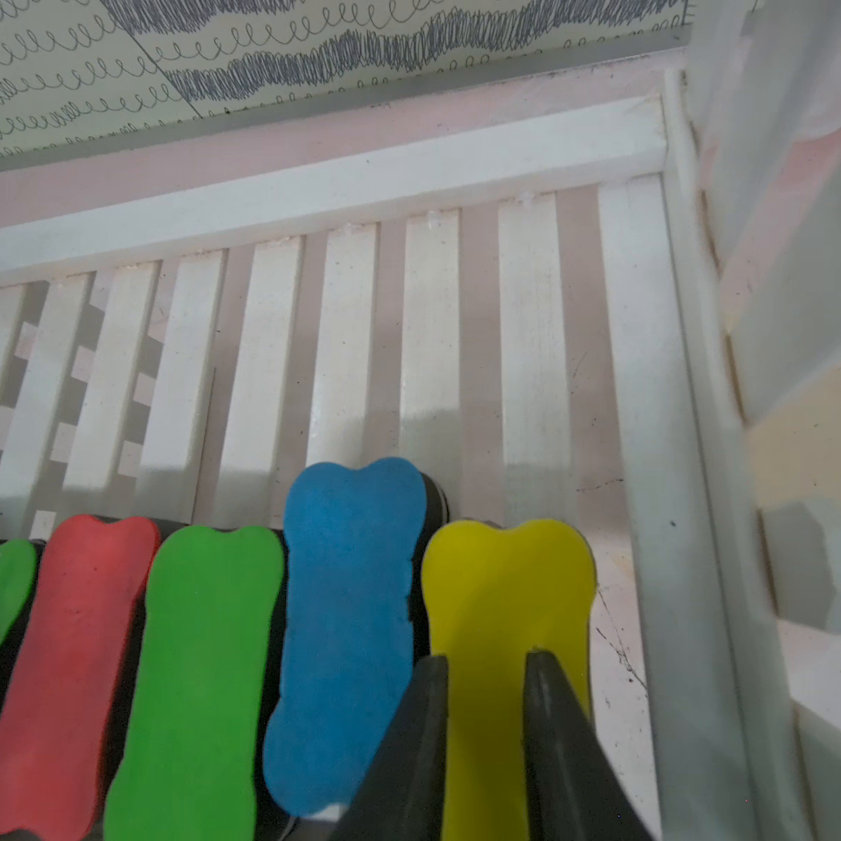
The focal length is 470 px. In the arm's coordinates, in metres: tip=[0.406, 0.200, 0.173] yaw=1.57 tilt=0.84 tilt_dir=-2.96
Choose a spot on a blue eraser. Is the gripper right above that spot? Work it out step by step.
Blue eraser: pixel (352, 583)
Going straight down, the gripper lands at: (483, 679)
Gap right in the picture ≈ -0.032 m
Gap up in the picture ≈ 0.017 m
Picture right, in the arm's axes = (cos(yaw), sin(yaw)) = (cos(1.57), sin(1.57)) = (0.001, 1.000)
Picture up, in the arm's axes = (-sin(yaw), cos(yaw)) = (-1.000, 0.001)
Move = gap right · picture right + gap up · picture up = -0.032 · (0.001, 1.000) + 0.017 · (-1.000, 0.001) = (-0.017, -0.032) m
New position = tip + move = (0.406, 0.200) + (-0.017, -0.032) = (0.389, 0.168) m
Length of the move = √((-0.017)² + (-0.032)²) = 0.036 m
Lined up (within 0.02 m)? 0.036 ≥ 0.02, so no
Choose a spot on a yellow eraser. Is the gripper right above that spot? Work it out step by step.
Yellow eraser: pixel (507, 583)
Going straight down, the gripper lands at: (483, 679)
Gap right in the picture ≈ 0.005 m
Gap up in the picture ≈ 0.017 m
Picture right, in the arm's axes = (cos(yaw), sin(yaw)) = (cos(1.57), sin(1.57)) = (0.001, 1.000)
Picture up, in the arm's axes = (-sin(yaw), cos(yaw)) = (-1.000, 0.001)
Move = gap right · picture right + gap up · picture up = 0.005 · (0.001, 1.000) + 0.017 · (-1.000, 0.001) = (-0.017, 0.005) m
New position = tip + move = (0.406, 0.200) + (-0.017, 0.005) = (0.389, 0.205) m
Length of the move = √((-0.017)² + 0.005²) = 0.018 m
Lined up (within 0.02 m)? 0.018 < 0.02, so yes
